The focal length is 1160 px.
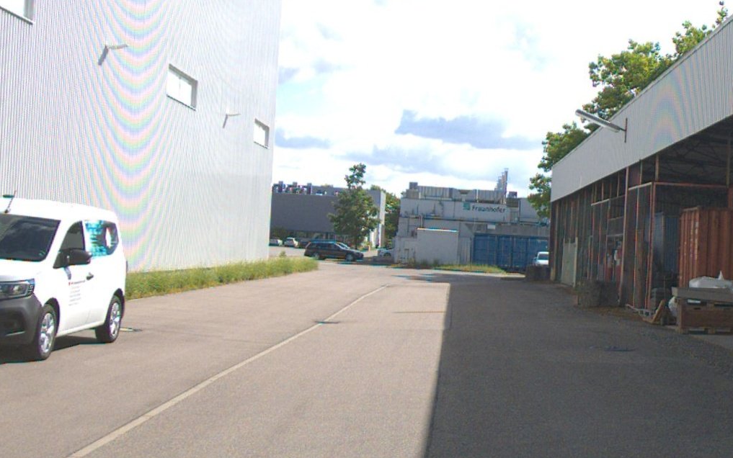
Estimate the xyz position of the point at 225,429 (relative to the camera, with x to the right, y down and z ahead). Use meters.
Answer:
(-1.16, 1.60, 9.91)

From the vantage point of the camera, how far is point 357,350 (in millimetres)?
17515

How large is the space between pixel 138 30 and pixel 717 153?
1805 cm

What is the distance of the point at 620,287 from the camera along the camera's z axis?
106 feet

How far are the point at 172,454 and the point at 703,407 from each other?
544cm

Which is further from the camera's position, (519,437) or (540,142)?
(540,142)

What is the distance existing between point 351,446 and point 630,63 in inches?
2322

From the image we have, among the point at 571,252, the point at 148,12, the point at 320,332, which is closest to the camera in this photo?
the point at 320,332

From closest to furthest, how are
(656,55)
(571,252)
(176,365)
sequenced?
1. (176,365)
2. (571,252)
3. (656,55)

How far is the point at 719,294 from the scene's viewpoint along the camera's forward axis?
878 inches

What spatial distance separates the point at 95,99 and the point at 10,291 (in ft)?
59.5

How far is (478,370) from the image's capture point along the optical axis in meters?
14.7

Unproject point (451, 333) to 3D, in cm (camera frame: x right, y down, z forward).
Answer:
(154, 180, 2111)

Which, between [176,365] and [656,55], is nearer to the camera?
[176,365]

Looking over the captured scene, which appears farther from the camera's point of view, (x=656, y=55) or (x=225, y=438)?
(x=656, y=55)

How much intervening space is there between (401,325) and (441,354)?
689 cm

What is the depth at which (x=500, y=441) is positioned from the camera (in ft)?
30.6

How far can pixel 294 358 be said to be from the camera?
1630 cm

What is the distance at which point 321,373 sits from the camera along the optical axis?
46.8ft

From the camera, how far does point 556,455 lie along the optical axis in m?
8.77

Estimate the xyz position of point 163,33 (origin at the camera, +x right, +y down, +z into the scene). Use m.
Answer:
(-6.31, -5.85, 37.67)

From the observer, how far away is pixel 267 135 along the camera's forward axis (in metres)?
58.8

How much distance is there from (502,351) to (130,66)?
1993cm
